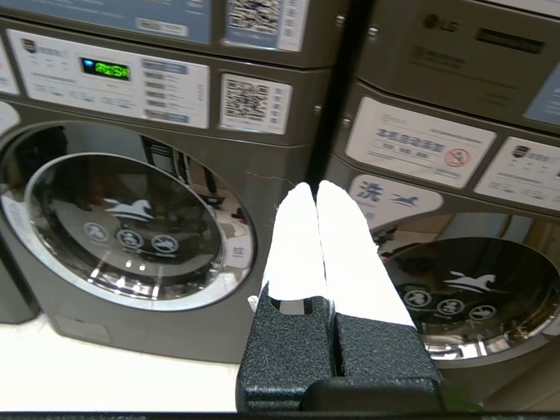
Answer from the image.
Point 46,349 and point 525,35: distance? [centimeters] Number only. 139.5
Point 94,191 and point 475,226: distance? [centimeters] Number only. 70.8
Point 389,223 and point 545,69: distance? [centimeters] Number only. 32.0
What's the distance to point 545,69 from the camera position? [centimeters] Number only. 45.1
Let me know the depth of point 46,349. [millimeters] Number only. 1165
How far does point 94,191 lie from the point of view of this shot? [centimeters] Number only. 74.2
